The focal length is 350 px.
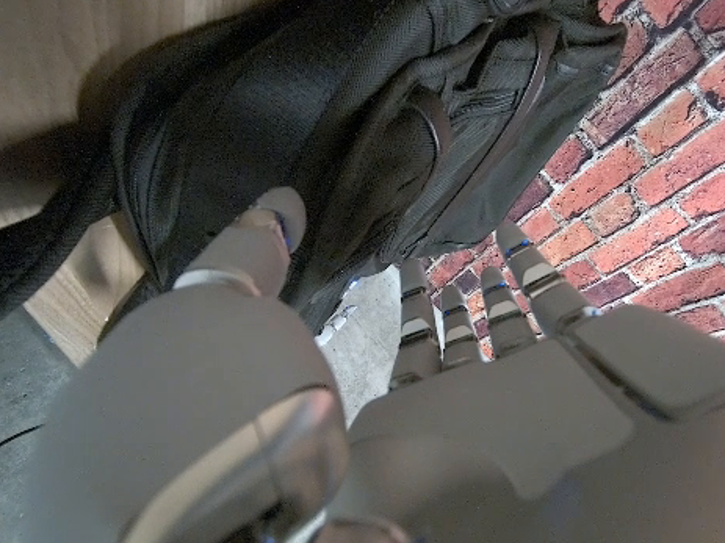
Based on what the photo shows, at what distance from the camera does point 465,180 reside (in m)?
0.35

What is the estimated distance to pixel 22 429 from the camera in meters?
0.80

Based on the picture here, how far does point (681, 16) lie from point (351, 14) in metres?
0.59

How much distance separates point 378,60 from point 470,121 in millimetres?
123

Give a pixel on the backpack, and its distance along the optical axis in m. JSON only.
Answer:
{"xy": [371, 119], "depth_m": 0.168}

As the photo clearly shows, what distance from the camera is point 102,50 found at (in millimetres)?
175

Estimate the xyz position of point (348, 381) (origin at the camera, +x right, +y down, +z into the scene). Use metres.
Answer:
(-0.036, 0.303, 1.052)

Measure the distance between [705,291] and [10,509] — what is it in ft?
4.52

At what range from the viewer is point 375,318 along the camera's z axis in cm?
116.3

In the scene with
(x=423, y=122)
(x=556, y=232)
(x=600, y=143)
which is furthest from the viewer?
(x=556, y=232)

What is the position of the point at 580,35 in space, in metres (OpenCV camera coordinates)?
(0.186, -0.185, 0.279)

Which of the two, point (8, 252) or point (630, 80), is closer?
point (8, 252)

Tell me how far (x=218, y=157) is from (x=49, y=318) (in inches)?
8.54

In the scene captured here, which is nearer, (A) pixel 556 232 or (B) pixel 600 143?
(B) pixel 600 143

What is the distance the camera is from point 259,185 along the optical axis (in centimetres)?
18.2

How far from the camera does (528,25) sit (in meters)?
0.25

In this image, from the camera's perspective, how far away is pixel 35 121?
0.18m

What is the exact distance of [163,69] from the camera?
18.1 centimetres
